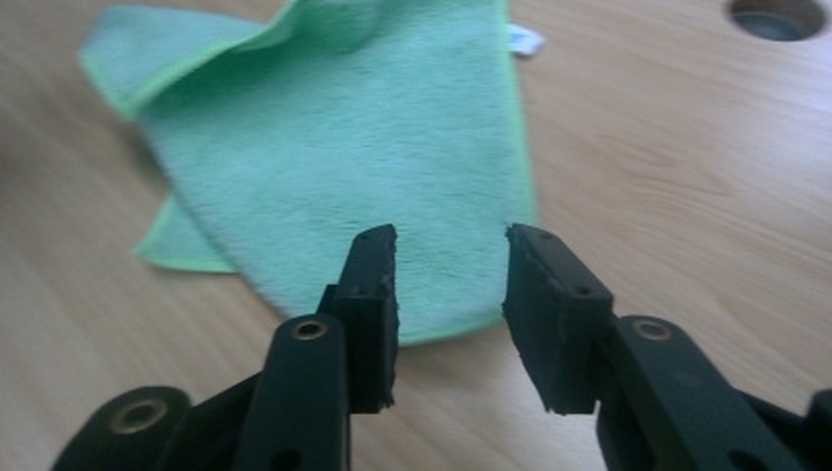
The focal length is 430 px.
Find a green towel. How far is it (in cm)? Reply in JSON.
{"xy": [330, 122], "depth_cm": 22.9}
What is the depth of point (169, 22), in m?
0.212
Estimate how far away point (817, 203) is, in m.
0.180
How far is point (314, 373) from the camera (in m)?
0.061
